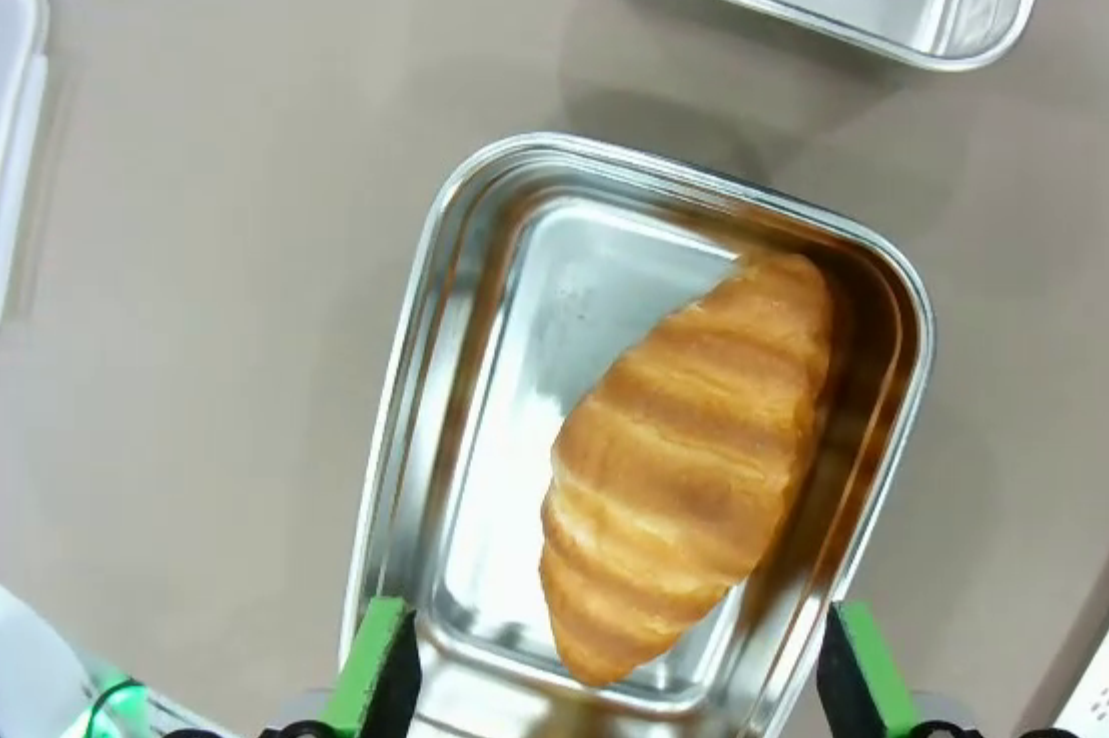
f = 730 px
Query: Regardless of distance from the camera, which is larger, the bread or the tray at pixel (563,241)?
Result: tray
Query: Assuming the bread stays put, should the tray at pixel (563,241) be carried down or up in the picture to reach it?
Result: down
